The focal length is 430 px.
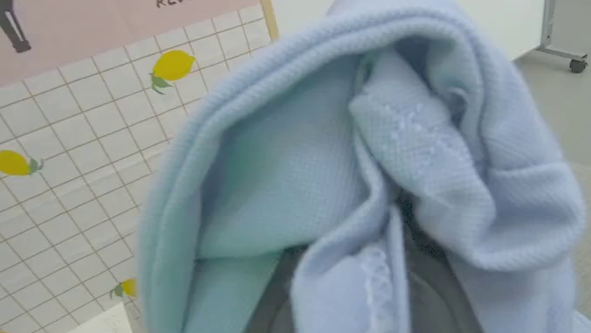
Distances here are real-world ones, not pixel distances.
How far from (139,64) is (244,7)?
206 millimetres

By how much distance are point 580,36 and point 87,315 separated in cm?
204.2

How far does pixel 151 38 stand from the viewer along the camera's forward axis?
2.358 feet

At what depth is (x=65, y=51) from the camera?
668 mm

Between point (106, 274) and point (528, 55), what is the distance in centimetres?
170.1

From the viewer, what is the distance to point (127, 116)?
29.69 inches

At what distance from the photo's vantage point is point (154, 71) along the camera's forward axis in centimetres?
74.4

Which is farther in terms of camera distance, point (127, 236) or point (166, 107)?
point (127, 236)

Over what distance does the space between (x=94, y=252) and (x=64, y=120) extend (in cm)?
26.1

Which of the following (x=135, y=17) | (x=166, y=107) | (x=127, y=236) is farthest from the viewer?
(x=127, y=236)

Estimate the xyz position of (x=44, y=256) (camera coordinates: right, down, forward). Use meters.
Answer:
(-0.433, 0.156, 0.785)

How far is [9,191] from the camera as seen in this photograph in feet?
2.336

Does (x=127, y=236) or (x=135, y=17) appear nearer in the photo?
(x=135, y=17)

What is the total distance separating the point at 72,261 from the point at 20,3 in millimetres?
442

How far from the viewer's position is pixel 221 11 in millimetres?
756

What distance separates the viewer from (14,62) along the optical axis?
0.641m

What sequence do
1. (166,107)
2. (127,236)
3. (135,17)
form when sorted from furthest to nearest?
(127,236) > (166,107) > (135,17)

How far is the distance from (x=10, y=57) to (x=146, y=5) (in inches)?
7.95

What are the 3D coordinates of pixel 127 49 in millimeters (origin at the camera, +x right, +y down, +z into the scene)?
(-265, -186, 707)

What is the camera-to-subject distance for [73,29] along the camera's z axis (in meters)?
0.661

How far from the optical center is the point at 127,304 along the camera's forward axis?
0.881 meters

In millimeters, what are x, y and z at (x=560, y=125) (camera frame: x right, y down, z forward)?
(857, -135, 1287)
